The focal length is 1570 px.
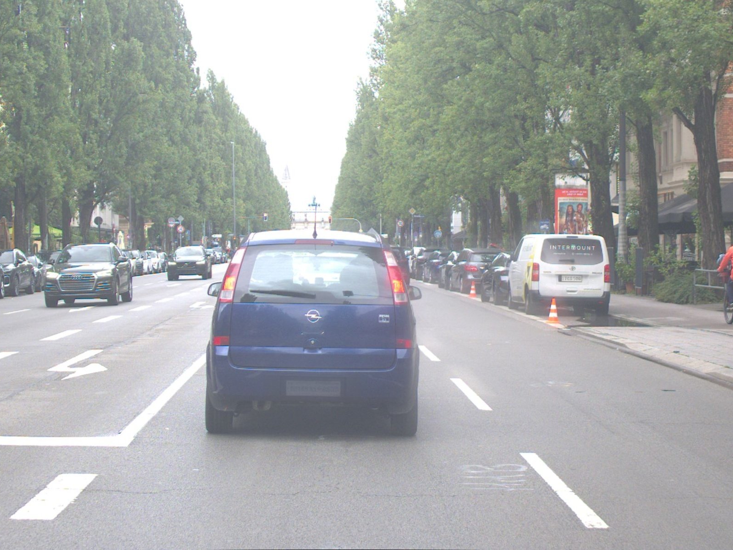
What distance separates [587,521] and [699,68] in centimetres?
2531

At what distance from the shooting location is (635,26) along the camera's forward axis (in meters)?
41.0

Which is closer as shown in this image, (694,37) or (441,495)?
(441,495)

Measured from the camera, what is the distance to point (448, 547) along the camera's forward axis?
807 cm

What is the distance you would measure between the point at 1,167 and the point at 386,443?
6194cm

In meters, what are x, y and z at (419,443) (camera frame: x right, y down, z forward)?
(0.40, 1.26, 11.81)

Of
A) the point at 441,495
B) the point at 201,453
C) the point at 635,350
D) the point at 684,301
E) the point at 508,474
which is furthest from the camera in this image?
the point at 684,301

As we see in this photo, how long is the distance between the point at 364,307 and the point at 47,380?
6590mm

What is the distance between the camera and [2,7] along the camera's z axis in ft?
235

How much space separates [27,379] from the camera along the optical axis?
17.2m

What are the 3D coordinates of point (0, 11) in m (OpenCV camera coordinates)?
(-16.13, -11.54, 68.81)

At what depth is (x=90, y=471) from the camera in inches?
412

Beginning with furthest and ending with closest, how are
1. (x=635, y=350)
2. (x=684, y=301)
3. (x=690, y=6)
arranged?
(x=684, y=301) > (x=690, y=6) > (x=635, y=350)

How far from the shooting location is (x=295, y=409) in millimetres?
11308

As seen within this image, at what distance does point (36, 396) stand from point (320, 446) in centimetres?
466

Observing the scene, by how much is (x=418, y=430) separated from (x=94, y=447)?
7.92 ft

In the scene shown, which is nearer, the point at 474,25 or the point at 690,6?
the point at 690,6

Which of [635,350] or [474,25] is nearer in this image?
[635,350]

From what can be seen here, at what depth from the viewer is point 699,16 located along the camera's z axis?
32.3m

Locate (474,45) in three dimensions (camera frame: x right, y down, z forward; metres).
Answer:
(4.77, -10.05, 69.30)

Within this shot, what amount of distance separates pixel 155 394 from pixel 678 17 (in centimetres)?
2026

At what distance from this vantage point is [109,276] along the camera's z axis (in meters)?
40.9

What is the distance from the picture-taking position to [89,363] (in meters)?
19.6
